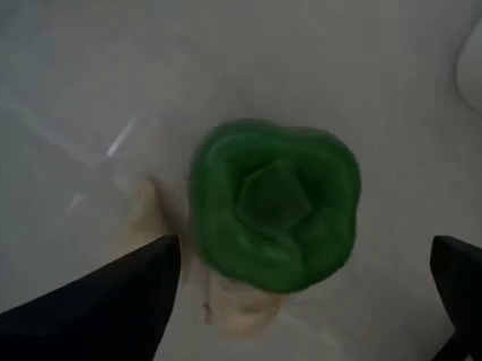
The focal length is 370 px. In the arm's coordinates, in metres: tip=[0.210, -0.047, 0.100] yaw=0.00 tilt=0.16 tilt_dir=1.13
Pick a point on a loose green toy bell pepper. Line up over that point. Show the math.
Loose green toy bell pepper: at (274, 202)
Spot straight below the gripper: (299, 223)
Gap right in the picture ≈ -0.009 m
Gap up in the picture ≈ 0.007 m
Picture right, in the arm's axes = (cos(yaw), sin(yaw)) = (cos(0.00), sin(0.00)) = (1.000, 0.000)
Picture up, in the arm's axes = (-sin(yaw), cos(yaw)) = (0.000, 1.000)
Move = gap right * picture right + gap up * picture up = -0.009 * (1.000, 0.000) + 0.007 * (0.000, 1.000) = (-0.009, 0.007) m
Goal = tip + move = (0.210, -0.047) + (-0.009, 0.007) = (0.201, -0.040) m
Length of the move = sqrt((-0.009)^2 + 0.007^2) = 0.011 m
Lined up to begin with (within 0.02 m)? 0.011 < 0.02, so yes
